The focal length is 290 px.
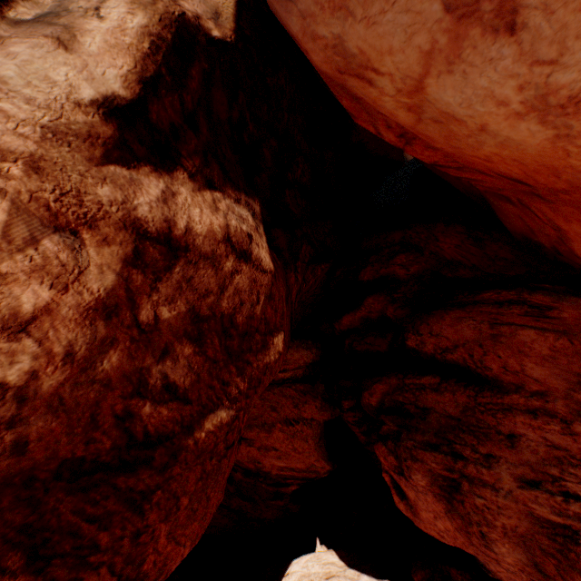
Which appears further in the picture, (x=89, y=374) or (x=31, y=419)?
(x=89, y=374)

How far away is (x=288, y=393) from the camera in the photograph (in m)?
12.2

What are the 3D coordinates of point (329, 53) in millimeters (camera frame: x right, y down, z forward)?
(514, -3165, 3873)

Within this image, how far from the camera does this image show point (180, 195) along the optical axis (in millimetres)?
4676

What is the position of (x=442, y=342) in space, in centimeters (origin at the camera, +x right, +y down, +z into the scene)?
(371, 127, 709)

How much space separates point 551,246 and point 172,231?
7.64 metres

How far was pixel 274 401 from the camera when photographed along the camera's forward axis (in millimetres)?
12055

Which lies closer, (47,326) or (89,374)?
(47,326)

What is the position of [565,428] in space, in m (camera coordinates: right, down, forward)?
(5.51, 2.78, 5.83)

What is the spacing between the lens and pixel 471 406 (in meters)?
6.52

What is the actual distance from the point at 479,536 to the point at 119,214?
899 cm

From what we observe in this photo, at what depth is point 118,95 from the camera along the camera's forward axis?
3904 mm

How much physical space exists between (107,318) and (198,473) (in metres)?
3.55

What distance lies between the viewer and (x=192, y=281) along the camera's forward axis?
15.2 feet

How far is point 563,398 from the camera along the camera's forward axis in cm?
589

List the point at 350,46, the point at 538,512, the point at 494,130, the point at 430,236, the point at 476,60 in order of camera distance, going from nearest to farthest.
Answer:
the point at 476,60
the point at 494,130
the point at 350,46
the point at 538,512
the point at 430,236

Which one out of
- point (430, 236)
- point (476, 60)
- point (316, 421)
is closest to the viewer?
point (476, 60)

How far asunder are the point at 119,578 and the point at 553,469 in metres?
7.95

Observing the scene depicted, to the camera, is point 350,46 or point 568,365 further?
point 568,365

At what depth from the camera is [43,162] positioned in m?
3.13

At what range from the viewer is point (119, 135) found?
12.8 ft

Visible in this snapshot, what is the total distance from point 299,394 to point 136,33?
38.5 ft

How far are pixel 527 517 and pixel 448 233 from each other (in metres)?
6.53
